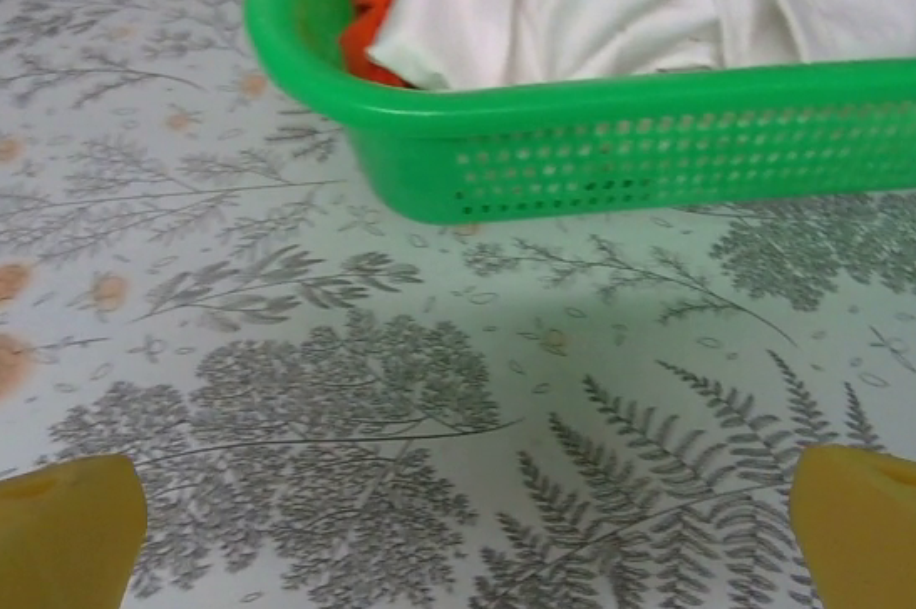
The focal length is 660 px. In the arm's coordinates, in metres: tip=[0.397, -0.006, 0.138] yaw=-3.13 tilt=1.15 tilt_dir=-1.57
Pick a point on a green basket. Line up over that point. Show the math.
Green basket: at (640, 151)
Where the gripper would land: below the picture
Gap right in the picture ≈ 0.066 m
Gap up in the picture ≈ 0.139 m
Picture right, in the arm's axes = (cos(yaw), sin(yaw)) = (cos(-3.13), sin(-3.13)) = (-1.000, -0.012)
Picture up, in the arm's axes = (-sin(yaw), cos(yaw)) = (0.012, -1.000)
Move = gap right × picture right + gap up × picture up = 0.066 × (-1.000, -0.012) + 0.139 × (0.012, -1.000) = (-0.064, -0.140) m
New position = tip + move = (0.397, -0.006) + (-0.064, -0.140) = (0.333, -0.146) m
Length of the move = √((-0.064)² + (-0.140)²) = 0.154 m
Lined up before the move (within 0.02 m)? 0.154 ≥ 0.02, so no
